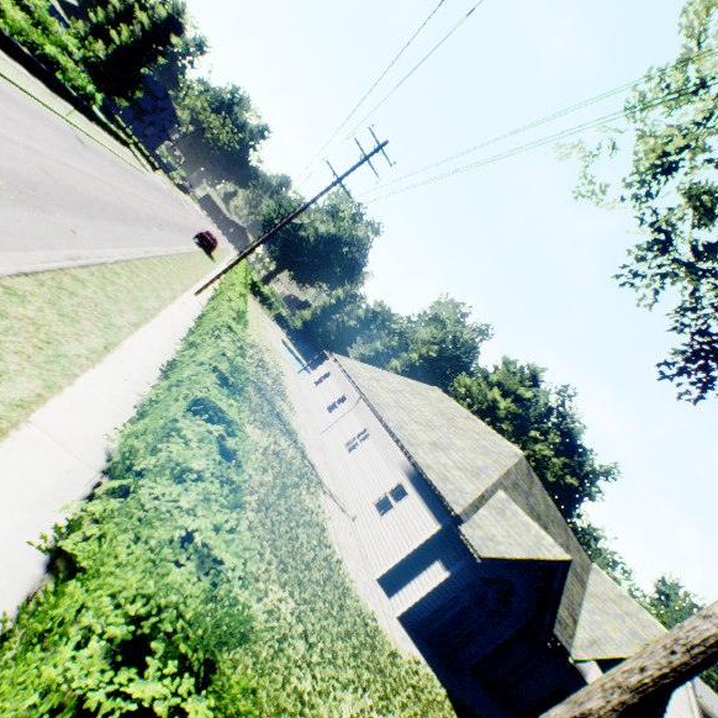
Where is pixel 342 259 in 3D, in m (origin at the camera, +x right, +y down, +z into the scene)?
(-2.98, -17.34, 69.92)

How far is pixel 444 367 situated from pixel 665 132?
6253 centimetres

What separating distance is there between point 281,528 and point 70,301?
21.7ft

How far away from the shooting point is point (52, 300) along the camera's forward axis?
725 cm

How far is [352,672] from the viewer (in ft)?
24.1

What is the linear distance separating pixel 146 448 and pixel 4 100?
17577 millimetres

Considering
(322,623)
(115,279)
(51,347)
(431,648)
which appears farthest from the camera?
(431,648)

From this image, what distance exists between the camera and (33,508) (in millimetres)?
4005

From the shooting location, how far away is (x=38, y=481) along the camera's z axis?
429 cm

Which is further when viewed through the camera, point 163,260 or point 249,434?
point 163,260

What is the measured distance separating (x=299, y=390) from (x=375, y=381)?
574 centimetres

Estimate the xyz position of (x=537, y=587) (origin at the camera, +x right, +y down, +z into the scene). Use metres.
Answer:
(6.04, 7.78, 13.28)

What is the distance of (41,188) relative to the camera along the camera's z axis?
1122cm

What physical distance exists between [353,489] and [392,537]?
369cm

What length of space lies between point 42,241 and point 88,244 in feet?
8.50

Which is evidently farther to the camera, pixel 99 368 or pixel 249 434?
pixel 249 434

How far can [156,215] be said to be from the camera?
88.5 ft

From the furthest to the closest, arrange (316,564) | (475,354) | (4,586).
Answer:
(475,354)
(316,564)
(4,586)

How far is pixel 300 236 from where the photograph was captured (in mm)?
64396

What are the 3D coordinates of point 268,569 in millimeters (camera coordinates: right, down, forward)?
(-1710, 3966, 7256)

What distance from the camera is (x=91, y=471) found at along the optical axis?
509cm

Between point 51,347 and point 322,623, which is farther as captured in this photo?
point 322,623

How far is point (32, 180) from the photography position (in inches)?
435
